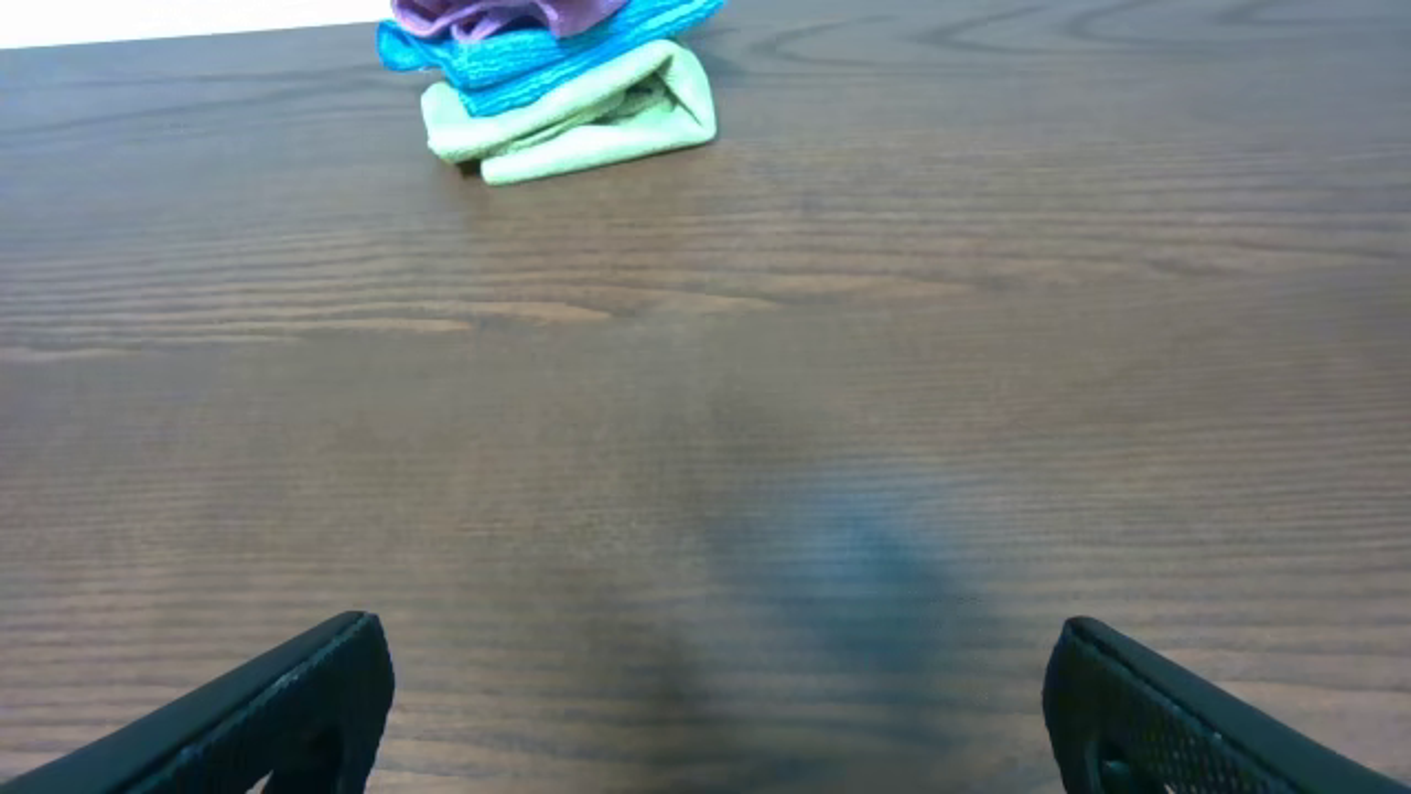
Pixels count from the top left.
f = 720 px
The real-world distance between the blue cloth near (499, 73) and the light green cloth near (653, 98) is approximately 83 millimetres.
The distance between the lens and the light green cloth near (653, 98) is 389 millimetres.
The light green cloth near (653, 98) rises 48 millimetres from the table.
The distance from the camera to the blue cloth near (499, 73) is 351 millimetres.
